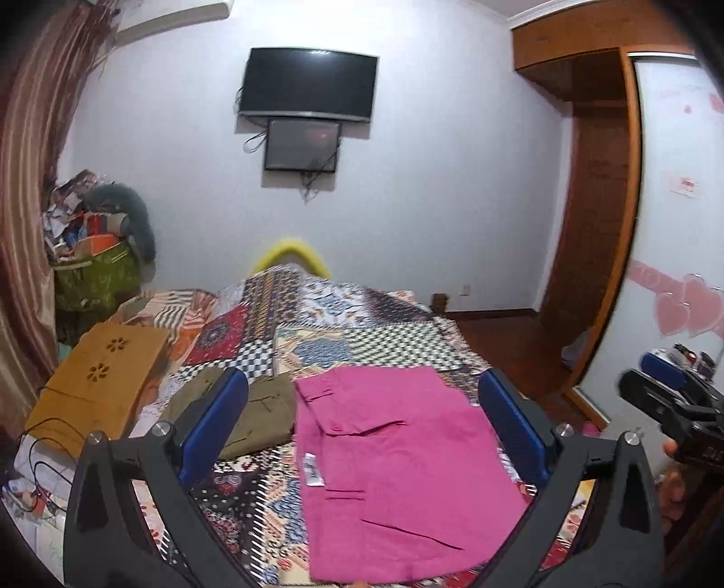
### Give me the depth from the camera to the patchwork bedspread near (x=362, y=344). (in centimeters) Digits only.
68.6

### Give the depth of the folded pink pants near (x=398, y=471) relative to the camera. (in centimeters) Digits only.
30.6

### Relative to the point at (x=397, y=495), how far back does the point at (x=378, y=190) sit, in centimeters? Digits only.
129.1

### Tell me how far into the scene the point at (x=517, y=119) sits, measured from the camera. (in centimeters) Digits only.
151.9

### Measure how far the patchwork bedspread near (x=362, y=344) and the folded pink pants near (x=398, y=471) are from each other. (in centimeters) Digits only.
39.6

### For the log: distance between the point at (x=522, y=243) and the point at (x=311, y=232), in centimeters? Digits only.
161.8

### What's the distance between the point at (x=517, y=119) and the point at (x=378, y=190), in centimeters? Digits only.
124.8

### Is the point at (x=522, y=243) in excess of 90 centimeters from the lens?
Yes.

